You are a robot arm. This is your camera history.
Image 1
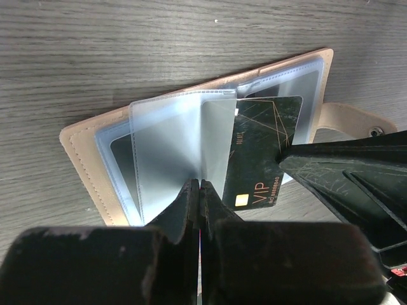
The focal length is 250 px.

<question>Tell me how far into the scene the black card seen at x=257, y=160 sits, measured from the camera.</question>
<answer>150 millimetres</answer>
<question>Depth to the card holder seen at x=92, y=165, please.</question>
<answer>114 millimetres</answer>
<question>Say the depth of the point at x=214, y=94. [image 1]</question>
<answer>126 millimetres</answer>
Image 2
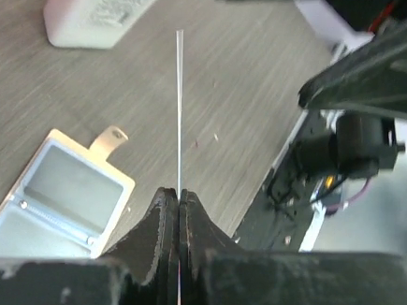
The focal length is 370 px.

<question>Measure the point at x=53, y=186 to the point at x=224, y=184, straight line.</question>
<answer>217 millimetres</answer>
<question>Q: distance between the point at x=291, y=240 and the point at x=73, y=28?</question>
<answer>395 millimetres</answer>
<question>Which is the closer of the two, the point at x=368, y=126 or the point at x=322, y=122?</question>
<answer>The point at x=368, y=126</answer>
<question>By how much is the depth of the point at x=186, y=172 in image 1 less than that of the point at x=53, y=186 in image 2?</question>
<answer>201 millimetres</answer>
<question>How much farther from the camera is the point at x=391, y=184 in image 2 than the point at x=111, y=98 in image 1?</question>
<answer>626 millimetres</answer>
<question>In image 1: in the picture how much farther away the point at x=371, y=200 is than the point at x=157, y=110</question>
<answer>25 millimetres</answer>
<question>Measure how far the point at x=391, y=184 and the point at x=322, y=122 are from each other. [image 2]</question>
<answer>226 millimetres</answer>
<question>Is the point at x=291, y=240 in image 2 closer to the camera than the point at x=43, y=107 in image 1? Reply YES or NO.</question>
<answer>NO</answer>
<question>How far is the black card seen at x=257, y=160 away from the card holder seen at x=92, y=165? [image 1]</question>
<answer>91 millimetres</answer>
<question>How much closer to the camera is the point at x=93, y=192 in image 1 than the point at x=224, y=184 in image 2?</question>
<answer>356 millimetres</answer>
